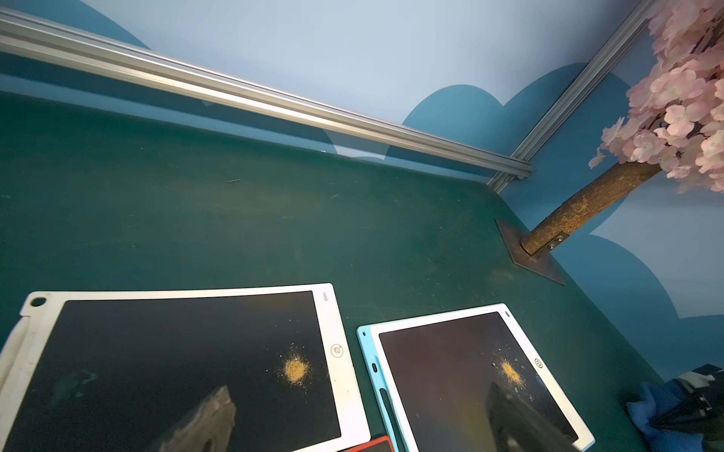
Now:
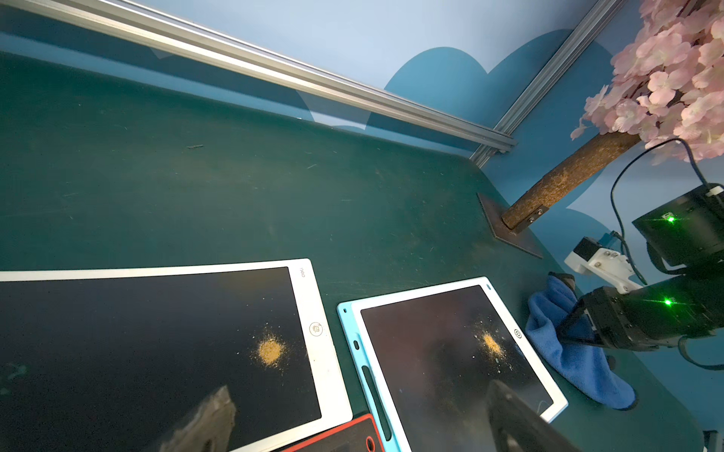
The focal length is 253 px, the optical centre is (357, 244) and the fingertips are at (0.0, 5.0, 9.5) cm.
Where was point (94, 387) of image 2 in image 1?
[147, 395]
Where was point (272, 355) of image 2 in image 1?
[297, 373]
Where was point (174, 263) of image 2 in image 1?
[214, 286]
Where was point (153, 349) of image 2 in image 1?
[195, 364]
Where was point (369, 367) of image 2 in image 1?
[386, 390]
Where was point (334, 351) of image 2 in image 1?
[353, 373]
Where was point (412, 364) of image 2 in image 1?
[429, 389]
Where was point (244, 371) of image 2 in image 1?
[272, 387]
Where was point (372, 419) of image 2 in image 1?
[389, 442]
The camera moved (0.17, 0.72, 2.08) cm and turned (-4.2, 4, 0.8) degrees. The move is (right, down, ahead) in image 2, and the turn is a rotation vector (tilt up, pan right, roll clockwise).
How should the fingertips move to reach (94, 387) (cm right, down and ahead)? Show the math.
In image 1: (147, 395)
Lens distortion: small
With the camera's turn undone = (147, 395) rotated by (4.2, -4, -0.8) degrees = (127, 382)
Parallax in x = 127 − 94 = 33 px
Pixels from centre = 127 − 357 = -230 px
Depth = (focal length × move right − pixels from centre × move ahead) ÷ parallax = (253 × 0.17 − (-230) × 2.08) ÷ 33 = (43.01 − (-478.4)) ÷ 33 = 521.41 ÷ 33 = 15.8 cm
Right of the camera ≈ -16.6 cm
Down from the camera ≈ 8.3 cm
Offset = (right, down, depth) − fingertips = (-16.6, 8.3, 15.8) − (0.0, 5.0, 9.5) = (-16.6, 3.3, 6.3) cm
Between the fingers? no
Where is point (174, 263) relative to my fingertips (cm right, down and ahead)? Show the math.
In image 1: (214, 286)
Lens distortion: small
With the camera's turn undone = (214, 286) rotated by (4.2, -4, -0.8) degrees = (192, 271)
Parallax in x = 192 − 174 = 18 px
Pixels from centre = 192 − 357 = -165 px
Depth = (focal length × move right − pixels from centre × move ahead) ÷ parallax = (253 × 0.17 − (-165) × 2.08) ÷ 18 = (43.01 − (-343.2)) ÷ 18 = 386.21 ÷ 18 = 21.5 cm
Right of the camera ≈ -15.6 cm
Down from the camera ≈ 1.4 cm
Offset = (right, down, depth) − fingertips = (-15.6, 1.4, 21.5) − (0.0, 5.0, 9.5) = (-15.6, -3.6, 12.0) cm
Between the fingers? no
